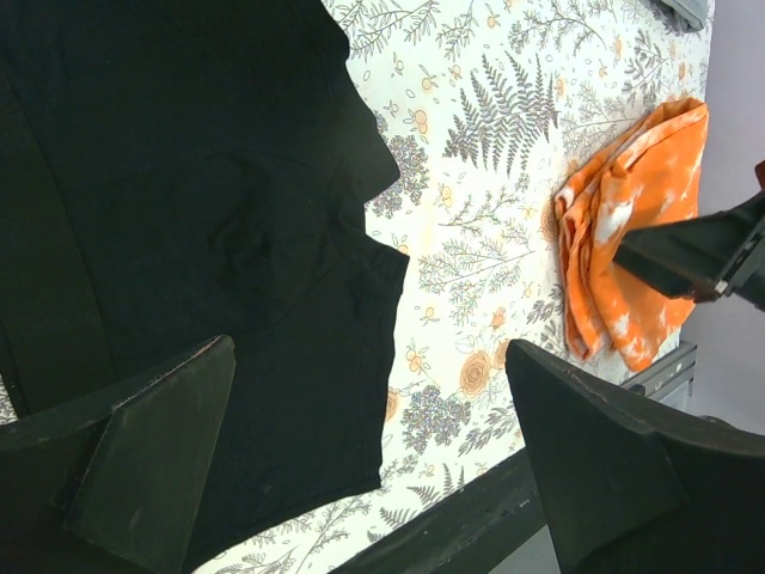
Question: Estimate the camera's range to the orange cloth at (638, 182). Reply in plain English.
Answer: Roughly 46.2 centimeters from the viewpoint.

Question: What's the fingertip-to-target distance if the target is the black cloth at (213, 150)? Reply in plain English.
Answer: About 15.3 centimeters from the black cloth at (213, 150).

